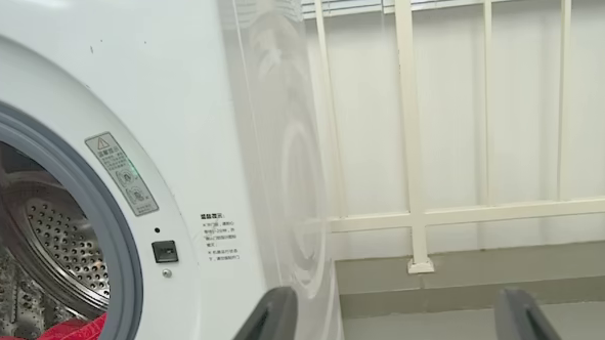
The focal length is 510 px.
Question: Need to know the nearer one: the spot at pixel 75,139 or the spot at pixel 401,174.
Answer: the spot at pixel 75,139

Question: What distance is there between the spot at pixel 75,139 and the spot at pixel 419,238, in cm?
Answer: 110 centimeters

Question: Does the spot at pixel 564,280 fall at a range of less than 90 centimeters from the camera?
Answer: no

